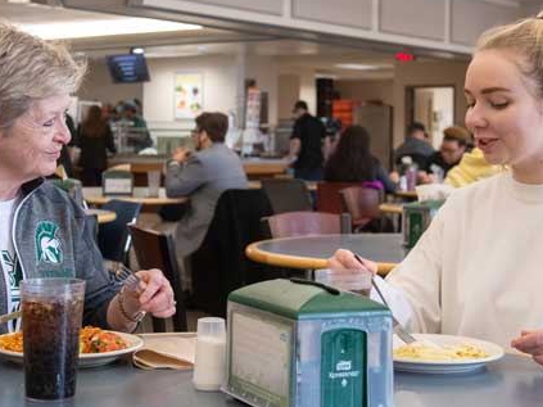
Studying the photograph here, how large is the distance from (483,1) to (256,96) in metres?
3.97

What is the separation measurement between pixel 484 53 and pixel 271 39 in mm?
10535

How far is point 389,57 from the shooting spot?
16.2 meters

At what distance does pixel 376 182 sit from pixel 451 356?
6.01 meters

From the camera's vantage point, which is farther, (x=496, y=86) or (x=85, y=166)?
(x=85, y=166)

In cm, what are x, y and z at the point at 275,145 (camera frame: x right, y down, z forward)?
(5, -73, 1263)

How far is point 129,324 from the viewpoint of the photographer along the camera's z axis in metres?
1.87

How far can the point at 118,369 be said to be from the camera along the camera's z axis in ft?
5.14

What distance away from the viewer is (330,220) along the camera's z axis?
4.54 meters

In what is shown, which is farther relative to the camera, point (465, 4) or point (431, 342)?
point (465, 4)

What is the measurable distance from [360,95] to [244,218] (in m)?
18.0

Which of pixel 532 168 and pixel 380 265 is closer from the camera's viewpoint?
pixel 532 168

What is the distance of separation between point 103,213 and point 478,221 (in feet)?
11.2

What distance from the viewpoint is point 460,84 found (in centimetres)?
1383

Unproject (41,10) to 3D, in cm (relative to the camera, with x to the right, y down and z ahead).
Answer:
(-299, -250, 1289)

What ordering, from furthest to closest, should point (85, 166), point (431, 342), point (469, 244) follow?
point (85, 166) → point (469, 244) → point (431, 342)

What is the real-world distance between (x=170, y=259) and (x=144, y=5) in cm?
448

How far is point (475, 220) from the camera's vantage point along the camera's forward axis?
2.03m

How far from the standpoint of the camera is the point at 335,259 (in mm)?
1861

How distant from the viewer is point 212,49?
14.4 m

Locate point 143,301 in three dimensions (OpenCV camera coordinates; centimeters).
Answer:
(-22, 17, 176)

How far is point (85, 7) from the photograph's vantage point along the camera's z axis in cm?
717

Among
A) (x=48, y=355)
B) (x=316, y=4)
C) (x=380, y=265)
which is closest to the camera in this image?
(x=48, y=355)
